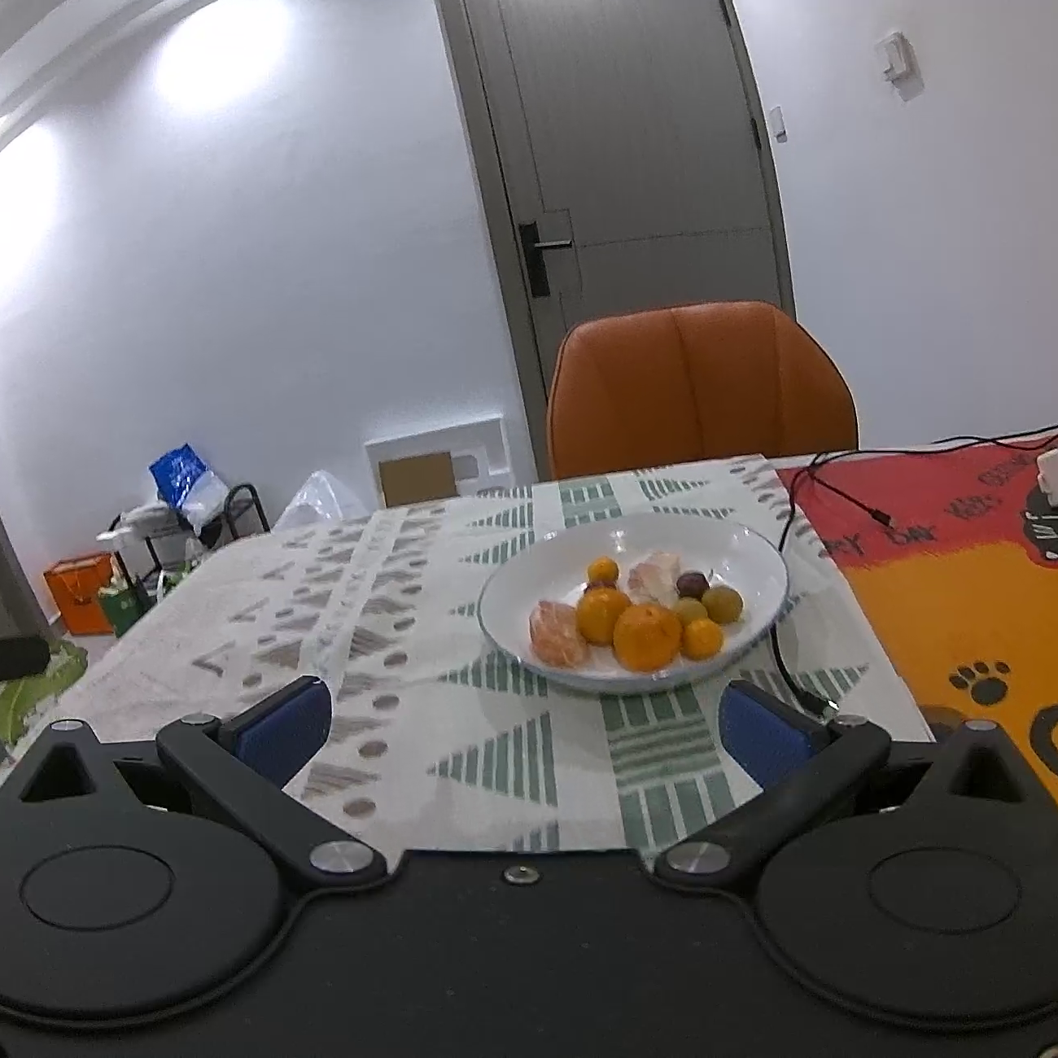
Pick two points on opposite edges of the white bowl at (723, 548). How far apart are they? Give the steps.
Real size ≈ 19.8 cm
Edges: (485, 634), (787, 574)
Apparent size = √((787 - 485)² + (634 - 574)²) = 308 px
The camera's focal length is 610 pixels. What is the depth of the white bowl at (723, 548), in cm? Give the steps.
Distance = focal length · real size / apparent size = 610 · 19.8 / 308 = 39.2 cm
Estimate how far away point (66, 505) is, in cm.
212.2
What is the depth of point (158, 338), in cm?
182.2
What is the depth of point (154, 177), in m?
1.569
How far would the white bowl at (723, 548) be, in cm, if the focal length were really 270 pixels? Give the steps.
Distance = focal length · real size / apparent size = 270 · 19.8 / 308 = 17.4 cm
